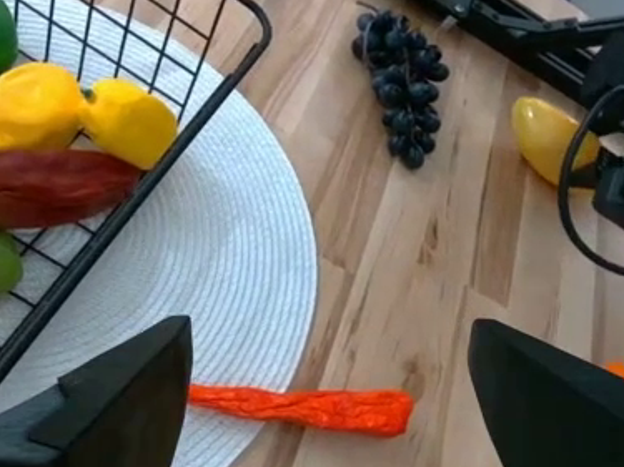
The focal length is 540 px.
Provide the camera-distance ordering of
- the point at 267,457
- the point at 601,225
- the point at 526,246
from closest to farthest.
the point at 267,457
the point at 526,246
the point at 601,225

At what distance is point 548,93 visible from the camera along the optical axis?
59.9 cm

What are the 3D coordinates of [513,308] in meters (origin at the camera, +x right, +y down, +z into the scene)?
(0.163, 0.061, 0.442)

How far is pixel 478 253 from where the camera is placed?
0.453 m

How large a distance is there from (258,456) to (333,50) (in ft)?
1.154

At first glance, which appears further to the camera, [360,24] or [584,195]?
[584,195]

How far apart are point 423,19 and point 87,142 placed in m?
0.379

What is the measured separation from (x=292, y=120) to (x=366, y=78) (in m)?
0.101

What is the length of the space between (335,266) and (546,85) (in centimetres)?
37.3

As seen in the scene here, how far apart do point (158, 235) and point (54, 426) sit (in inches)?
11.58

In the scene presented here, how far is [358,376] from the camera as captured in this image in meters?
0.360

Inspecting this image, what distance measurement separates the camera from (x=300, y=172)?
0.417 meters

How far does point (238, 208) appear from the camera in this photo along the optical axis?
14.89 inches

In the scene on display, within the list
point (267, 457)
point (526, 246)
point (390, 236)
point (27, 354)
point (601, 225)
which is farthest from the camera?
point (601, 225)

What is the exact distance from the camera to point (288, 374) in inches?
13.36

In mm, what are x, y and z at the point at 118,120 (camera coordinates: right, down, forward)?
(-114, -67, 316)

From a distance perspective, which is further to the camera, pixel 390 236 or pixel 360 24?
pixel 360 24

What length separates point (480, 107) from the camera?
21.31 inches

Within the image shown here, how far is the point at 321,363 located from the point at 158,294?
0.114 meters

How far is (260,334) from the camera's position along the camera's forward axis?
1.128 feet

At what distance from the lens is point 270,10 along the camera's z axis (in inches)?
19.05

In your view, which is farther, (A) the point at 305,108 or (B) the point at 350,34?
(B) the point at 350,34

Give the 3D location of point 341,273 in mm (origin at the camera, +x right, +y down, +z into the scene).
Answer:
(21, 29, 391)
